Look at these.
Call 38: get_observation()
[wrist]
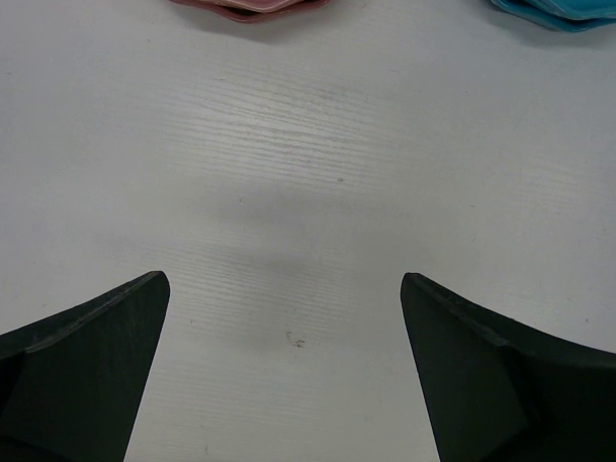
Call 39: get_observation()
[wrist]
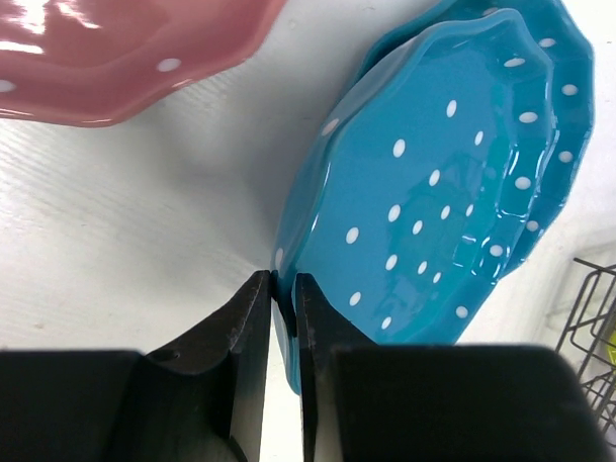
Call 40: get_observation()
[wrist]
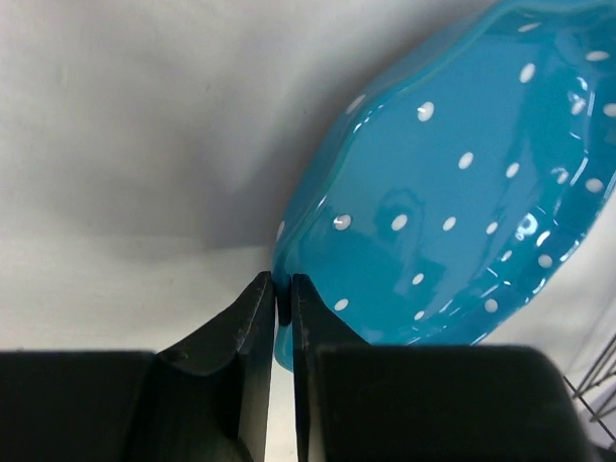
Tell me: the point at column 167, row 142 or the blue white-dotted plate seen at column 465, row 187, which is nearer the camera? point at column 167, row 142
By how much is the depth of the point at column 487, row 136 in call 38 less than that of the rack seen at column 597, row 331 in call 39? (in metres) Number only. 0.151
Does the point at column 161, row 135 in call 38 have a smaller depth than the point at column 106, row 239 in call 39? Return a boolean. false
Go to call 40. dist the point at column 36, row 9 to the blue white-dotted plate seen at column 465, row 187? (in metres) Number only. 0.163
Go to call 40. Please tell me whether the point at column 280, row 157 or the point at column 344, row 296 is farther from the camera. point at column 344, row 296
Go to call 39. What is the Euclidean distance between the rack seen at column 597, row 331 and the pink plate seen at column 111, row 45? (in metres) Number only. 0.532
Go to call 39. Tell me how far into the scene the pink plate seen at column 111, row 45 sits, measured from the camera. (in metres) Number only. 0.121
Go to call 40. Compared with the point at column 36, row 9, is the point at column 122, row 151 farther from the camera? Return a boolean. true
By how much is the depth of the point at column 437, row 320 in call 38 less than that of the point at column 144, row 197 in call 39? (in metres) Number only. 0.066
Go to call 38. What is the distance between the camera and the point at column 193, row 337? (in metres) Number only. 0.301
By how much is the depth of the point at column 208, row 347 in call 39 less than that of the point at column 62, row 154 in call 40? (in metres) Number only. 0.032
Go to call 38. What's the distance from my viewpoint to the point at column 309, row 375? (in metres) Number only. 0.311
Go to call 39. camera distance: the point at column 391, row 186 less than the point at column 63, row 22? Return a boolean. false
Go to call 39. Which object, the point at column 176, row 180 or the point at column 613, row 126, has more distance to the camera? point at column 613, row 126
